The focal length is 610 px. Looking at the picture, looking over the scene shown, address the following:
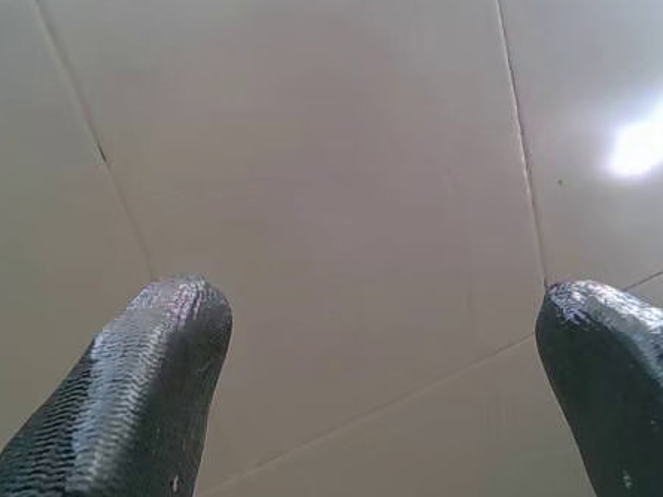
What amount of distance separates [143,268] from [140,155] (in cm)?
5.2

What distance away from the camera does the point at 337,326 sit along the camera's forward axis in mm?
320

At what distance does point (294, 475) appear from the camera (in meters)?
0.340

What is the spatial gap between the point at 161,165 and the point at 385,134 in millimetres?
106

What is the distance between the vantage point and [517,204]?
0.334 meters

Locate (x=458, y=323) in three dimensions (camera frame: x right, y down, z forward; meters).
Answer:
(0.072, 0.043, 0.346)

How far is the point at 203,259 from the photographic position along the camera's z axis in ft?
0.939

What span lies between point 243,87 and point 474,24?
0.117m

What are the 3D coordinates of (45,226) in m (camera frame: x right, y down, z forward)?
(-0.121, -0.009, 0.260)

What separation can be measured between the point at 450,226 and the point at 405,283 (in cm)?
3.9

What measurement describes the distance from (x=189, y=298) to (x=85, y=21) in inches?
7.62

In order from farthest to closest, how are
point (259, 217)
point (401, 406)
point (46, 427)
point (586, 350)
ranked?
point (401, 406) → point (259, 217) → point (586, 350) → point (46, 427)

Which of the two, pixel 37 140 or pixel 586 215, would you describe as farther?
pixel 586 215

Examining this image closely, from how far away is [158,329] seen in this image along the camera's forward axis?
79 millimetres

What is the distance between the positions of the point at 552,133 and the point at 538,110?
0.016 metres

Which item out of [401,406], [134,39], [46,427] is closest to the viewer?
[46,427]

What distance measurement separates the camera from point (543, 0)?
0.981 feet

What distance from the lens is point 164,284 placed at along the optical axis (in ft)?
0.307

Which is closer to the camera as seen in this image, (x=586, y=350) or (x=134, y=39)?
(x=586, y=350)

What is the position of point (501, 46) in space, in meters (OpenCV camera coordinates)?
(0.085, -0.101, 0.299)

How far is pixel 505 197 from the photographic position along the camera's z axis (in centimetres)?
33.0

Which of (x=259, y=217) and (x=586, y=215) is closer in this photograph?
(x=259, y=217)

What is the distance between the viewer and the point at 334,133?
0.940ft
